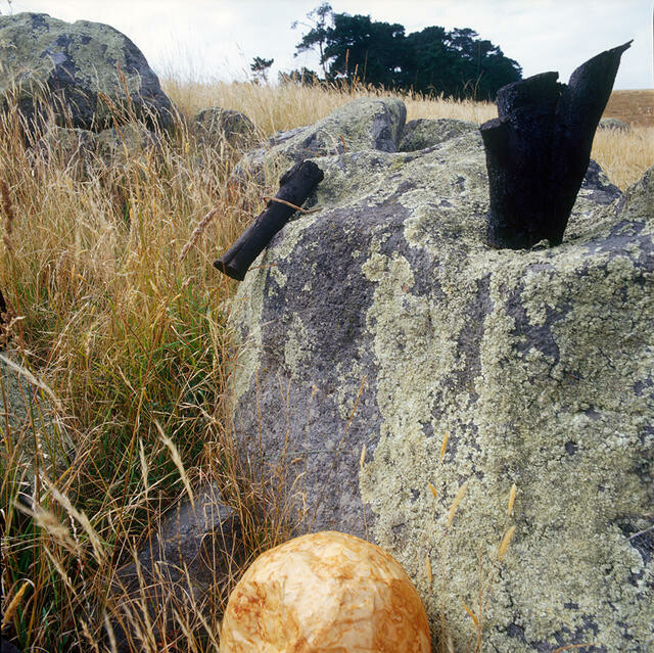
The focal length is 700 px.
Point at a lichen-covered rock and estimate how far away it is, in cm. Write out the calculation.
Pixel: (330, 136)
Edges: (234, 171), (406, 111)
Span in the image = sqrt((406 - 234)^2 + (171 - 111)^2) = 182 px
Real span ≈ 58.9 cm
Depth = focal length * real span / span in the image = 700 * 58.9 / 182 = 226.5 cm
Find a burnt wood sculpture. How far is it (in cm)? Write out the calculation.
Pixel: (544, 149)
Edges: (501, 247), (629, 41)
Span in the image = sqrt((629 - 501)^2 + (247 - 41)^2) = 243 px
Real span ≈ 44.2 cm
Depth = focal length * real span / span in the image = 700 * 44.2 / 243 = 127.3 cm
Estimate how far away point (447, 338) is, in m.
1.29
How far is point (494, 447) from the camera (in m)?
1.21
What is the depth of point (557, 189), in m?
1.28
